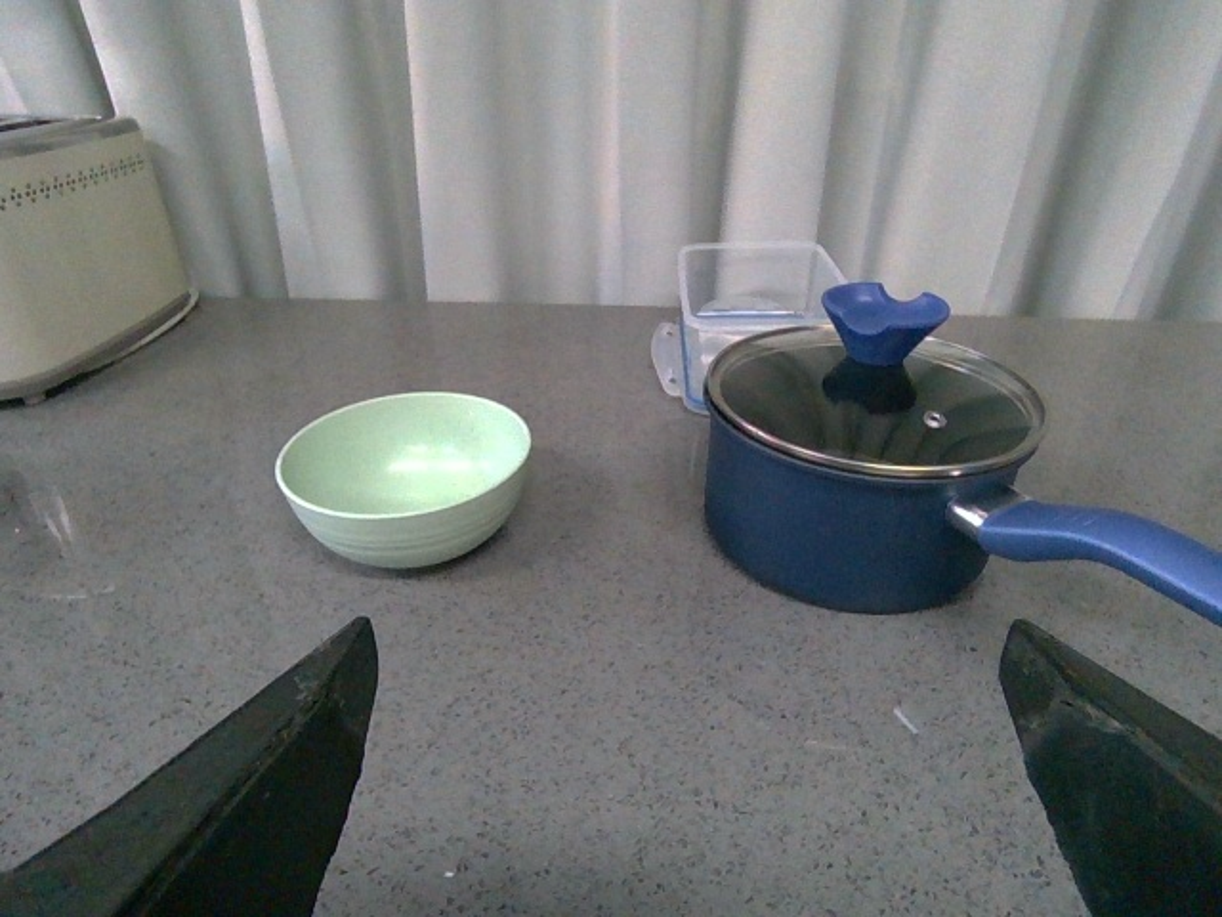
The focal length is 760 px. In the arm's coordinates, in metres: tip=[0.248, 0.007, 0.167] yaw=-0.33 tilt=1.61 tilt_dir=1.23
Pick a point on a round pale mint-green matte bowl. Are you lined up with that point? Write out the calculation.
Round pale mint-green matte bowl: pixel (409, 478)
Where the gripper would land if lowered vertically: below the picture
Gap right in the picture ~ -0.135 m
Gap up in the picture ~ 0.330 m
Picture right, in the arm's axes = (cos(yaw), sin(yaw)) = (cos(-0.33), sin(-0.33)) = (0.946, -0.324)
Picture up, in the arm's axes = (-sin(yaw), cos(yaw)) = (0.324, 0.946)
Move = gap right * picture right + gap up * picture up = -0.135 * (0.946, -0.324) + 0.330 * (0.324, 0.946) = (-0.021, 0.356) m
New position = tip + move = (0.248, 0.007) + (-0.021, 0.356) = (0.227, 0.363) m
Distance to move = sqrt((-0.021)**2 + 0.356**2) = 0.357 m
Lined up (within 0.02 m)? 0.357 >= 0.02, so no
